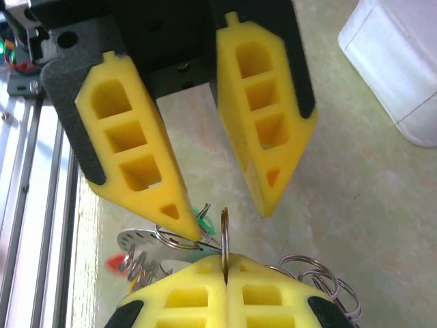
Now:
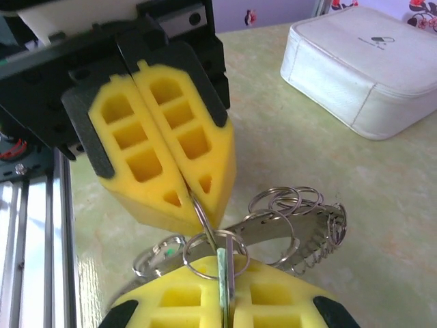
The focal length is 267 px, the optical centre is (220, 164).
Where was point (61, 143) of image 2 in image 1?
moved
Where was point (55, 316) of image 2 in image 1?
[52, 246]
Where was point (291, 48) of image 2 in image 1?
[362, 11]
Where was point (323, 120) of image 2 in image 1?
[369, 108]
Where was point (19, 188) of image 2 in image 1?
[32, 106]
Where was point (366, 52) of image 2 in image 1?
out of view
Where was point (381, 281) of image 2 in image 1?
[371, 295]
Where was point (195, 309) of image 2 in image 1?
on the gripper
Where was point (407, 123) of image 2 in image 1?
out of view
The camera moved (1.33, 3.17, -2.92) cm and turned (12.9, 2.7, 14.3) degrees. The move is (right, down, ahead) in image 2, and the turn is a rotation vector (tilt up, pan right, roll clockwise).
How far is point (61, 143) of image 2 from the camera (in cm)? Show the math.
Same point in image 1: it moved, so can't triangulate
Depth ≈ 13.4 cm
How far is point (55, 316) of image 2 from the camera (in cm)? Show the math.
Same point in image 1: (52, 246)
Lens distortion: small
Without the rotation = (52, 246) rotated by (-12.9, -2.7, -14.3) degrees = (49, 371)
Shift in y = 371 - 316 = 55 px
Pixels from centre = 371 - 164 = 207 px
Depth = (focal length × move down - pixels from centre × move ahead) / shift = (267 × 3.17 - 207 × (-2.92)) / 55 = (846.39 - (-604.44)) / 55 = 1450.83 / 55 = 26.4 cm
